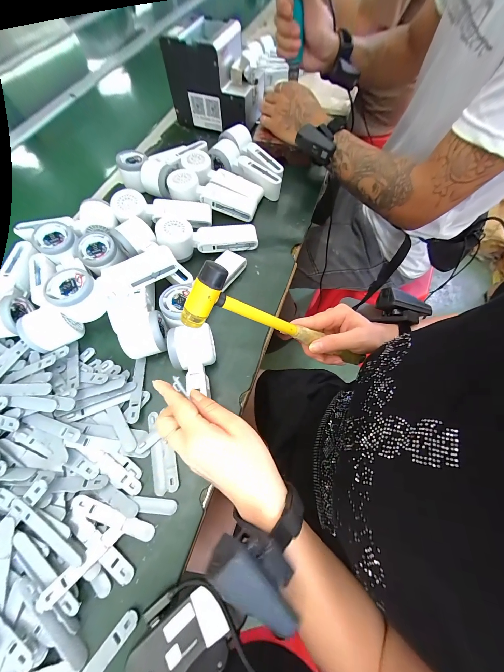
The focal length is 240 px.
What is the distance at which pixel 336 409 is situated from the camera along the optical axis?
32.4cm

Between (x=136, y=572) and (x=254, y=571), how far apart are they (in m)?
0.176

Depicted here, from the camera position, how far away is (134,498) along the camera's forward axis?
0.893 ft

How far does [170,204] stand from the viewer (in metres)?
0.434

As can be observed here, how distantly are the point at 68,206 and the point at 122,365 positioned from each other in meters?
1.996

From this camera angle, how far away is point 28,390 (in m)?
0.297

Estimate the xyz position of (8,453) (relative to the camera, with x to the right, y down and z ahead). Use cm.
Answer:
(-28.5, 13.7, 27.5)

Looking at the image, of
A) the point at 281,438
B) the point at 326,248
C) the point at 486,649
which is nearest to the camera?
the point at 486,649

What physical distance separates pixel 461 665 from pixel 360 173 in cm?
54.5

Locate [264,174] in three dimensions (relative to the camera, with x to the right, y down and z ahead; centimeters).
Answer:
(2.5, -31.1, 45.4)

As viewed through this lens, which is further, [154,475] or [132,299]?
[132,299]

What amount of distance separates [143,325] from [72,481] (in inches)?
7.90

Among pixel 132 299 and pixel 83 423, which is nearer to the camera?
pixel 83 423

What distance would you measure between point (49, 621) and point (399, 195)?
26.86 inches

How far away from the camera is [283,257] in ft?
1.366

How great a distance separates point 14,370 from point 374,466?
44.7 cm

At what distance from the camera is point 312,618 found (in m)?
0.191

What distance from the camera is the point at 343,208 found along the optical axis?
25.09 inches

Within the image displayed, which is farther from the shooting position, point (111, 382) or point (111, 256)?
point (111, 256)

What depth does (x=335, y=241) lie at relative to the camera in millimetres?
610

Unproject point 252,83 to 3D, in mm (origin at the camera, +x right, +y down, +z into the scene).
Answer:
(2, -570, 533)

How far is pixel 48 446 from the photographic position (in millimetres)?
279

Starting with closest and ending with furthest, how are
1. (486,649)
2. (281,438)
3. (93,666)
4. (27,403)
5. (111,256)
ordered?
(486,649) → (93,666) → (27,403) → (111,256) → (281,438)
